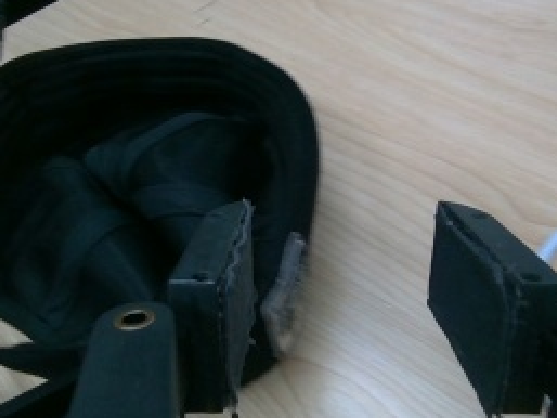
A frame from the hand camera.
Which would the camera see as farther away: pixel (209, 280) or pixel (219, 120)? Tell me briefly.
Pixel (219, 120) is deeper.
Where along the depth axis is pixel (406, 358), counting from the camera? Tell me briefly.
17.8cm or so.
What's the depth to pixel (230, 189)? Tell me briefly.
Maybe 21.3cm.
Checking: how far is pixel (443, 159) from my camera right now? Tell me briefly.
Estimated at 23.9cm.
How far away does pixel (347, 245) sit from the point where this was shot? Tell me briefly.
21.5cm from the camera.
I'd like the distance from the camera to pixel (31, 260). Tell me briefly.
The camera is 21.2cm from pixel (31, 260).
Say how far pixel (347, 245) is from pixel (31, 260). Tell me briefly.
Just about 14.0cm.
